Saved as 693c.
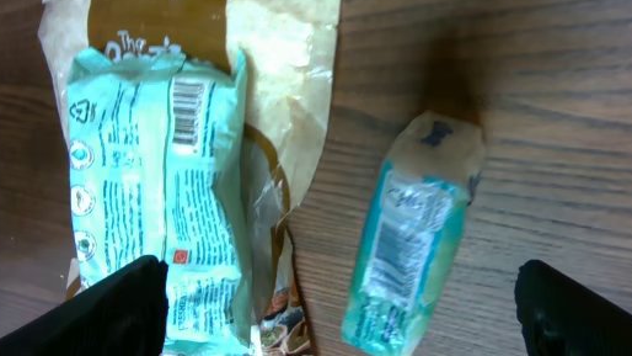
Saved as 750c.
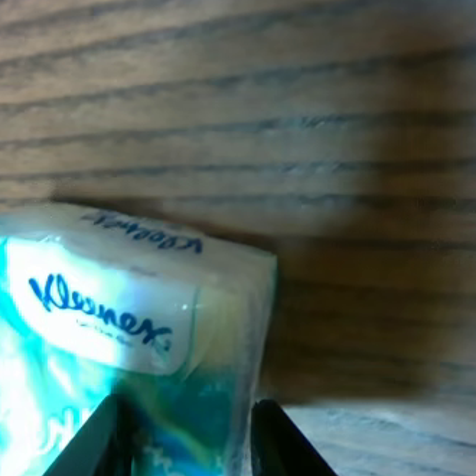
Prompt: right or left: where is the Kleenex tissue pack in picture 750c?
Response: left

